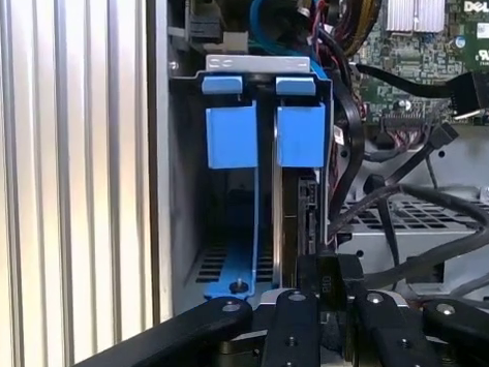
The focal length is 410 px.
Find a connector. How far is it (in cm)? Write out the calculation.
Pixel: (469, 92)
Endpoints: (464, 73), (473, 114)
Span in the image = sqrt((473 - 464)^2 + (114 - 73)^2) = 42 px
Physical span: about 1.5 cm
Depth = focal length * physical span / span in the image = 410 * 1.5 / 42 = 14.6 cm
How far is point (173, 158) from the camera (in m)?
0.179
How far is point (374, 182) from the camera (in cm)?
31.5
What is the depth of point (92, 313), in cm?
33.1
